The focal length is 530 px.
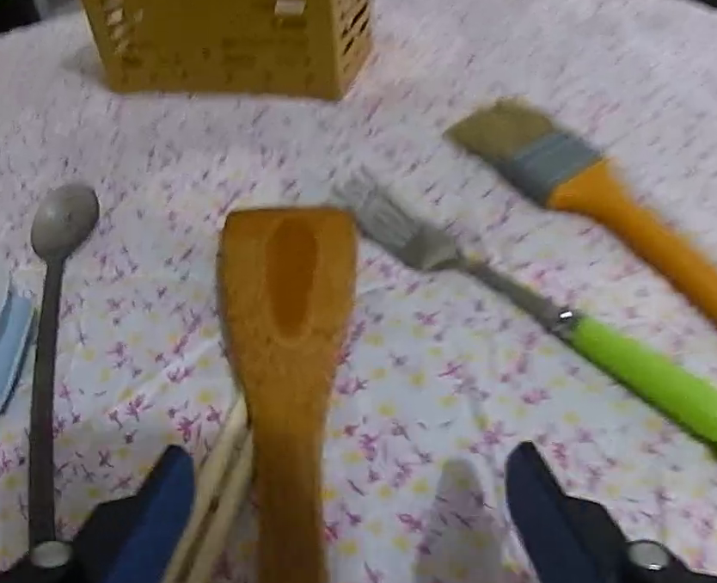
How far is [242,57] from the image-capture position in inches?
9.94

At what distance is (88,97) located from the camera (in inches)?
11.34

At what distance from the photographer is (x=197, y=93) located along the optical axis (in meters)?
0.275

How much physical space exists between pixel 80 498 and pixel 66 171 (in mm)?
174

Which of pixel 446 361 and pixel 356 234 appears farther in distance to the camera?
pixel 356 234

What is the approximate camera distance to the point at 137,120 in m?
0.262

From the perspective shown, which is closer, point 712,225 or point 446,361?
point 446,361

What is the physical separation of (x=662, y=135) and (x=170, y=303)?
24.4 cm

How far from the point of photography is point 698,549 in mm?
116

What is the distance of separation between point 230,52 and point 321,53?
0.050 metres

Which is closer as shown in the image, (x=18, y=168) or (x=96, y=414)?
(x=96, y=414)

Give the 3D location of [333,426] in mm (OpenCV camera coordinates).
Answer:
(-7, 39, 151)

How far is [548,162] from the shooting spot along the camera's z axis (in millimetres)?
206

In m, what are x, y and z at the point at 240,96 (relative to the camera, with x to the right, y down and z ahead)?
(-0.063, -0.106, 0.269)

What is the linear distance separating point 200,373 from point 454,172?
13.1 cm

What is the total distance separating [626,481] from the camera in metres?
0.133

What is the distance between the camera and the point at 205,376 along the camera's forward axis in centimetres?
16.3

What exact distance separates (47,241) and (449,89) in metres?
0.207

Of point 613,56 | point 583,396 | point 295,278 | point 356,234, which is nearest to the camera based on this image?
point 583,396

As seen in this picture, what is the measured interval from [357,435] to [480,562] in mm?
51

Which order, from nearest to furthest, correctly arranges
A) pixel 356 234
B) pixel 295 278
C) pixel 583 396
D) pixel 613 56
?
pixel 583 396, pixel 295 278, pixel 356 234, pixel 613 56

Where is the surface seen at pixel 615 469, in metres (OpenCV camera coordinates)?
(0.076, 0.051, 0.136)

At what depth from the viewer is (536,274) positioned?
0.597ft
